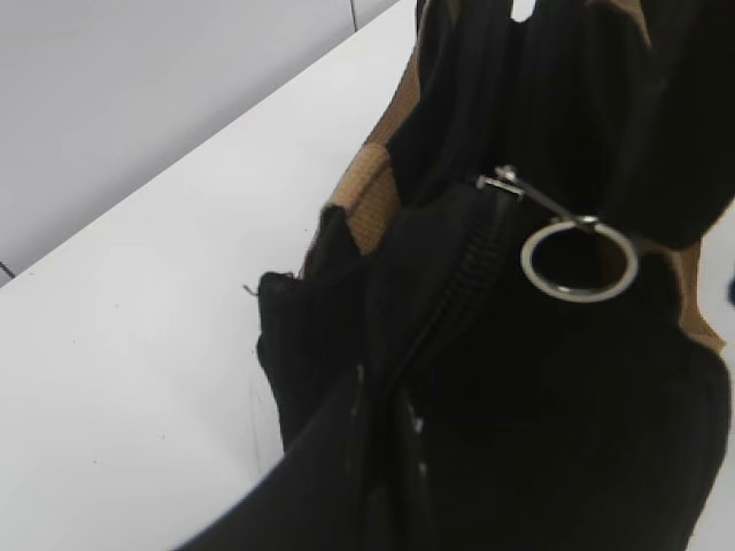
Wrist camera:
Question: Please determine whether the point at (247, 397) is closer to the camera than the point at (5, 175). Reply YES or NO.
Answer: YES

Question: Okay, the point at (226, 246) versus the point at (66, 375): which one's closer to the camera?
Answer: point at (66, 375)

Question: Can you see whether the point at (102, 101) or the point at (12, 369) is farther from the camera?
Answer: point at (102, 101)

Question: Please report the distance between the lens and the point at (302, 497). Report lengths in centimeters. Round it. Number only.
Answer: 7

